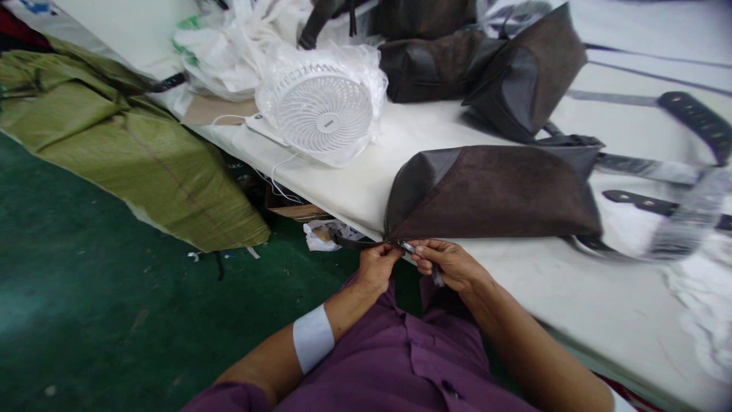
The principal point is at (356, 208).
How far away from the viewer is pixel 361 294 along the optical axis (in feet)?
0.93

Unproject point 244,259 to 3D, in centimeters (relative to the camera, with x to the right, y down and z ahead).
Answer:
(-71.2, 43.1, 114.1)

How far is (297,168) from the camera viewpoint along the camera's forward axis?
0.41 m

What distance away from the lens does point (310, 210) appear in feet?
3.06

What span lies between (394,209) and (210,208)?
2.770ft

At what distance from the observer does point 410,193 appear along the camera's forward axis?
11.31 inches

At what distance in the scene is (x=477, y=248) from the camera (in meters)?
0.33

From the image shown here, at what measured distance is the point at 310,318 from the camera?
264mm

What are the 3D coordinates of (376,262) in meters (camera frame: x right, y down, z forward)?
(0.034, 0.123, 0.307)

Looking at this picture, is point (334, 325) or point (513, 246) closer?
point (334, 325)

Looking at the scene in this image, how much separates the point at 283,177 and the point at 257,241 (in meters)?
0.88

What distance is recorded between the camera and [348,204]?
38.3cm

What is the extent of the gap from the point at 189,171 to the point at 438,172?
79.2 cm

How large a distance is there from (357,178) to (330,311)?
319mm

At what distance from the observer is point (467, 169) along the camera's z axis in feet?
0.88

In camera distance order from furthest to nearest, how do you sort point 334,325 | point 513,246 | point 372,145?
1. point 372,145
2. point 513,246
3. point 334,325

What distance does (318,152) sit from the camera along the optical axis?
1.193ft

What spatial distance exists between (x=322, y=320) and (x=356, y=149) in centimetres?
42.6

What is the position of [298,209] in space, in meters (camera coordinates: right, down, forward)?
(-0.278, 0.004, 0.868)

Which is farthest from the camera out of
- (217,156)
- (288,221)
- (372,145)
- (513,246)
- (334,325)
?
(288,221)

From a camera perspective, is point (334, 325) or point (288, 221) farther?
point (288, 221)

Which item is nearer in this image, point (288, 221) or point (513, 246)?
point (513, 246)

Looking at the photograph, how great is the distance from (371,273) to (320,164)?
32.3 centimetres
